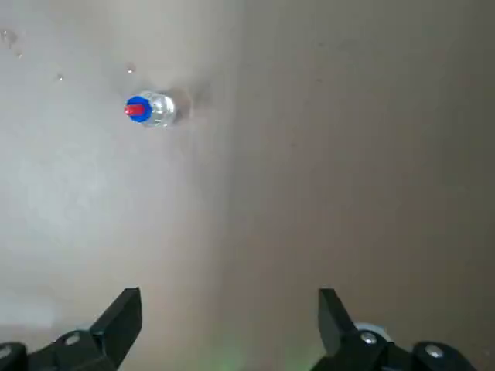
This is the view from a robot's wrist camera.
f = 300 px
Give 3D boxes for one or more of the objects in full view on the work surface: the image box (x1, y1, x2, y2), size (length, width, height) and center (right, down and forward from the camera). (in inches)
clear plastic bottle: [125, 90, 190, 127]; [2.3, 2.1, 4.4]; [-5.3, -4.8, 18.3] in

